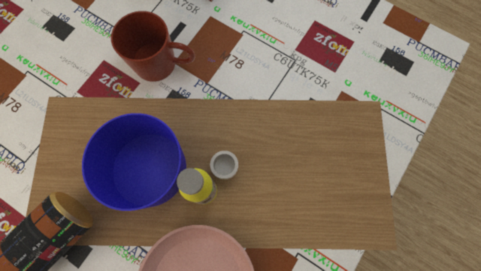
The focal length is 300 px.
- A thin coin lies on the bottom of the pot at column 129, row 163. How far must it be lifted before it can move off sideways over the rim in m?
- approximately 0.081 m
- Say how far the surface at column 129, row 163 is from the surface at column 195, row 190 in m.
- approximately 0.194 m
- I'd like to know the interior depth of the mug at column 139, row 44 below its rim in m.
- approximately 0.077 m
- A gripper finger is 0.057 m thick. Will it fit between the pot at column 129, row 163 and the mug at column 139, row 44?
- yes
